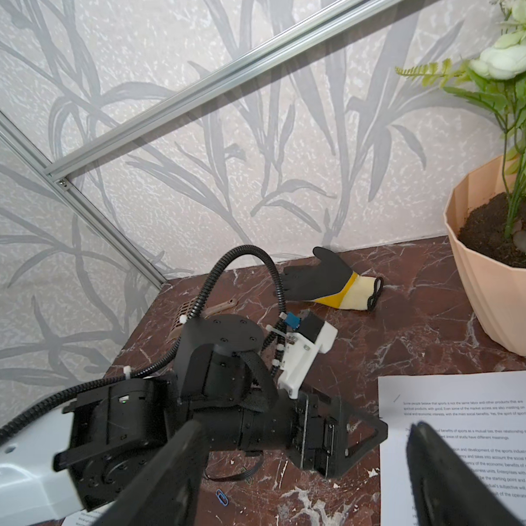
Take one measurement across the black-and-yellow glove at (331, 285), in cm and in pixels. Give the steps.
Physical span ≈ 10.5 cm
Edge pixels: (328, 305), (337, 255)
Apparent span = √((337 - 328)² + (305 - 255)²) = 51 px
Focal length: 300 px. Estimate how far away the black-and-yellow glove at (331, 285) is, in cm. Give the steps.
Depth = focal length · physical span / apparent span = 300 · 10.5 / 51 = 61.8 cm
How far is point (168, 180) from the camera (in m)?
0.695
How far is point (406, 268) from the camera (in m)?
0.565
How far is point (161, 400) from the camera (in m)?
0.264
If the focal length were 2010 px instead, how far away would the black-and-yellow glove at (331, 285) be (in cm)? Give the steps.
Depth = focal length · physical span / apparent span = 2010 · 10.5 / 51 = 413.8 cm
